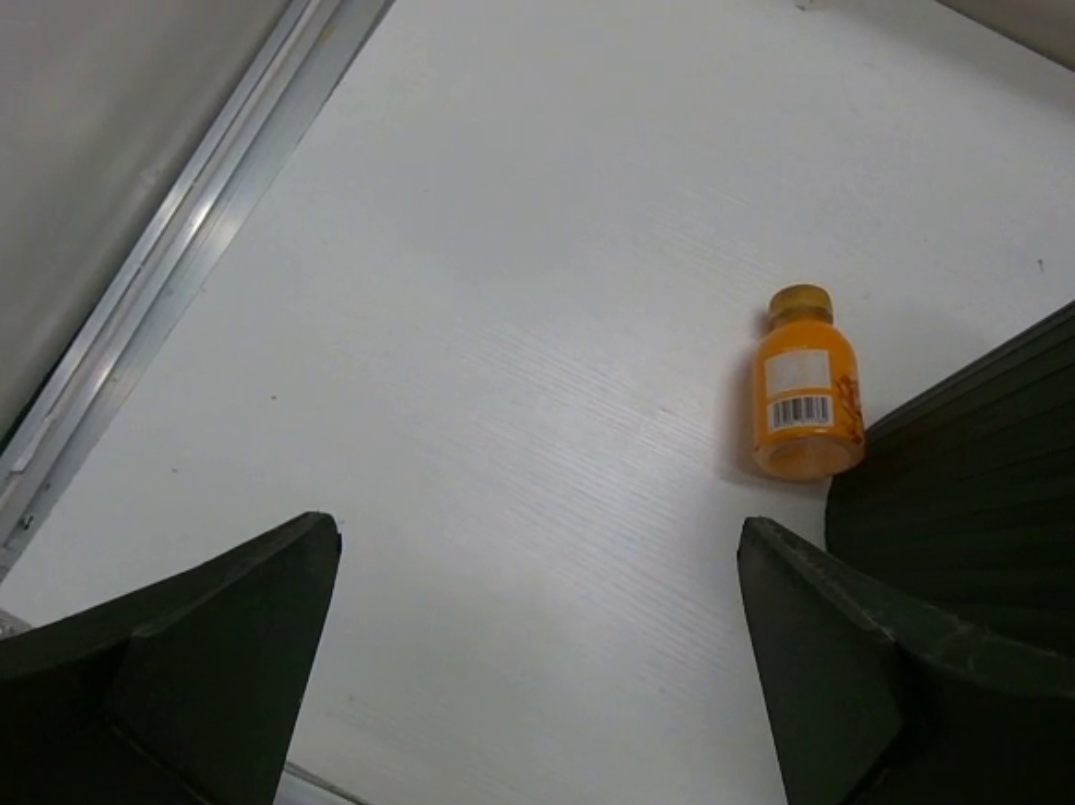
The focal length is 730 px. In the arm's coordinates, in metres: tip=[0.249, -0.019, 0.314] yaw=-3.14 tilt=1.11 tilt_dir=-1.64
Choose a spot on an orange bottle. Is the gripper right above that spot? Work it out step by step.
Orange bottle: at (806, 388)
Spot straight below the gripper: (487, 584)
Gap right in the image: about 0.175 m
Gap up in the image: about 0.109 m
Image right, in the arm's axes = (cos(yaw), sin(yaw)) = (cos(-3.14), sin(-3.14)) = (-1.000, -0.002)
Image up, in the arm's axes = (-sin(yaw), cos(yaw)) = (0.002, -1.000)
Move = gap right * image right + gap up * image up = 0.175 * (-1.000, -0.002) + 0.109 * (0.002, -1.000) = (-0.175, -0.109) m
New position = tip + move = (0.249, -0.019) + (-0.175, -0.109) = (0.074, -0.128) m
Length of the move = sqrt((-0.175)^2 + (-0.109)^2) = 0.206 m
Lined up (within 0.02 m)? 0.206 >= 0.02, so no
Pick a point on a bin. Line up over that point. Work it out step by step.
Bin: at (1018, 501)
Spot straight below the gripper: (487, 584)
Gap right in the image: about 0.196 m
Gap up in the image: about 0.026 m
Image right, in the arm's axes = (cos(yaw), sin(yaw)) = (cos(-3.14), sin(-3.14)) = (-1.000, -0.002)
Image up, in the arm's axes = (-sin(yaw), cos(yaw)) = (0.002, -1.000)
Move = gap right * image right + gap up * image up = 0.196 * (-1.000, -0.002) + 0.026 * (0.002, -1.000) = (-0.196, -0.026) m
New position = tip + move = (0.249, -0.019) + (-0.196, -0.026) = (0.053, -0.045) m
Length of the move = sqrt((-0.196)^2 + (-0.026)^2) = 0.198 m
Lined up to begin with (within 0.02 m)? 0.198 >= 0.02, so no
